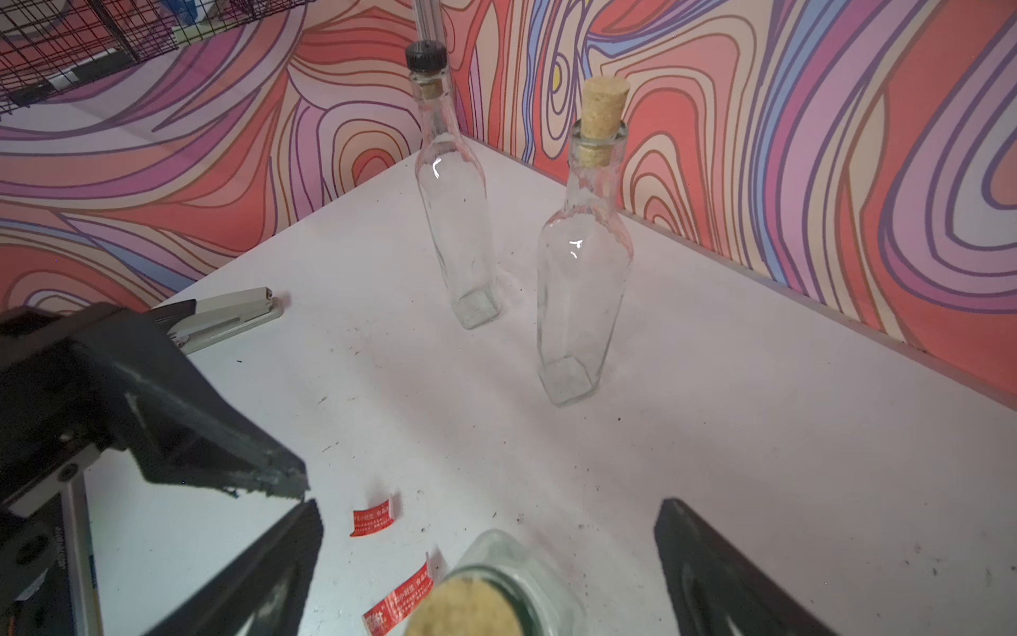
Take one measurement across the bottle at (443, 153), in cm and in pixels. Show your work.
Actual span ≈ 27.6 cm
Edge pixels: (414, 42), (488, 321)
Apparent span = √((488 − 414)² + (321 − 42)²) = 289 px
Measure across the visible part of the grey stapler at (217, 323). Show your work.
Actual span ≈ 5.5 cm
Edge pixels: (211, 297), (222, 339)
Apparent span = √((222 − 211)² + (339 − 297)²) = 43 px
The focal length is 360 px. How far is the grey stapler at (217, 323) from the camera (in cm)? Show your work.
Depth = focal length × actual span ÷ apparent span = 360 × 5.5 ÷ 43 = 46.0 cm
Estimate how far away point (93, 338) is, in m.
0.120
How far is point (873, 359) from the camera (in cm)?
37.6
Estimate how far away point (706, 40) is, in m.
0.390
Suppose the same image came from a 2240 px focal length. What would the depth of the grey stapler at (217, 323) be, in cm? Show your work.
Depth = focal length × actual span ÷ apparent span = 2240 × 5.5 ÷ 43 = 286.5 cm
